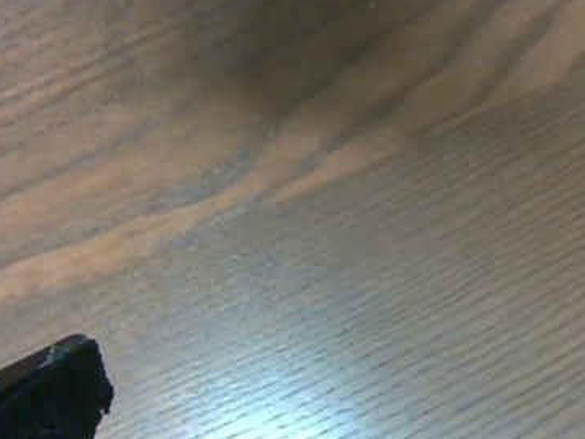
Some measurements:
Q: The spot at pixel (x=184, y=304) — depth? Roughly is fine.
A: 0.23 m
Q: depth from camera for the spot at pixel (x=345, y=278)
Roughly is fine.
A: 0.22 m
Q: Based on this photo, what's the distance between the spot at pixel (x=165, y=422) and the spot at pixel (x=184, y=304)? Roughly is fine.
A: 0.05 m
